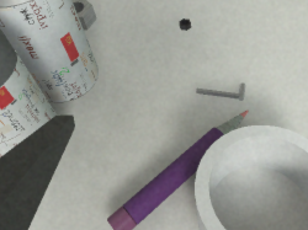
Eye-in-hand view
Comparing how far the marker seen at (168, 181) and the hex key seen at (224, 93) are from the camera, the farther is the hex key.
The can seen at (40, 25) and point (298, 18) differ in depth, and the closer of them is the can seen at (40, 25).
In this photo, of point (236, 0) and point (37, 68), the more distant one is point (236, 0).
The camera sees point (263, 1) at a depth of 37.7 centimetres.
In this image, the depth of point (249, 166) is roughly 26.1 centimetres.
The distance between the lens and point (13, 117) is 22.9 centimetres.
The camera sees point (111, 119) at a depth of 30.7 centimetres.
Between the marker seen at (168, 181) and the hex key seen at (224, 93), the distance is 10.5 centimetres.
